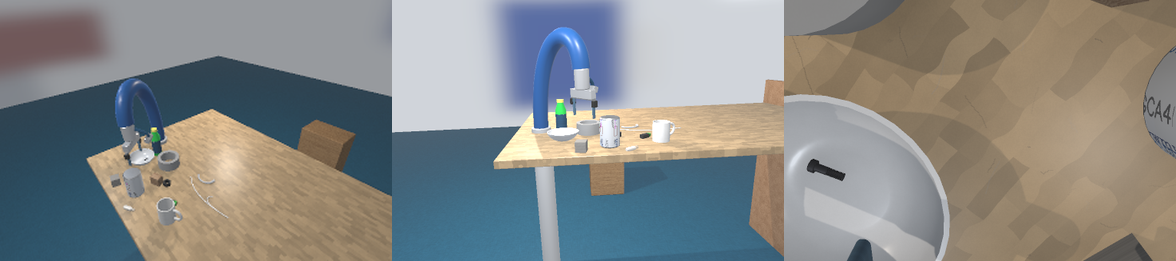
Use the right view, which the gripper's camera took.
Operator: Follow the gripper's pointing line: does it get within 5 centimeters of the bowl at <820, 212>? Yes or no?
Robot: no
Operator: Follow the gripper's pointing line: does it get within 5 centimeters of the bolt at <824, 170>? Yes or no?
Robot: no
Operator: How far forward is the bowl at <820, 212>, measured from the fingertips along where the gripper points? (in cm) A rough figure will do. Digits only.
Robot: 10
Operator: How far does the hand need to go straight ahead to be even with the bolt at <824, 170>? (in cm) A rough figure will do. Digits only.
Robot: 9
